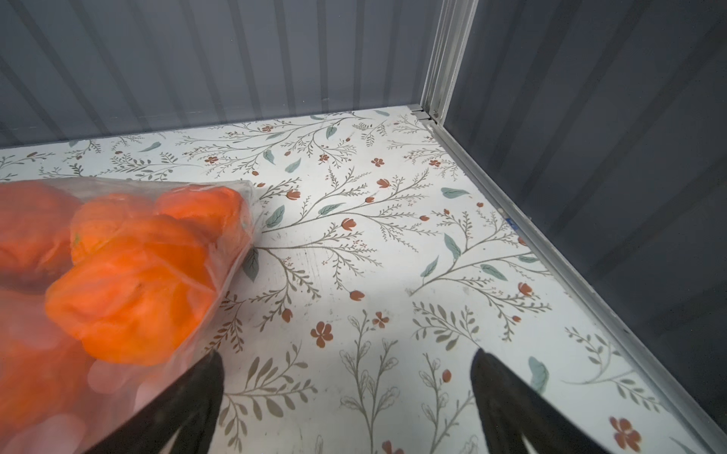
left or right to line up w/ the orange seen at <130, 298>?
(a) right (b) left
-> (b)
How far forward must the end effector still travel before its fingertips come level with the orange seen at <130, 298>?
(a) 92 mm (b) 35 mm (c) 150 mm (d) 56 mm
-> (b)
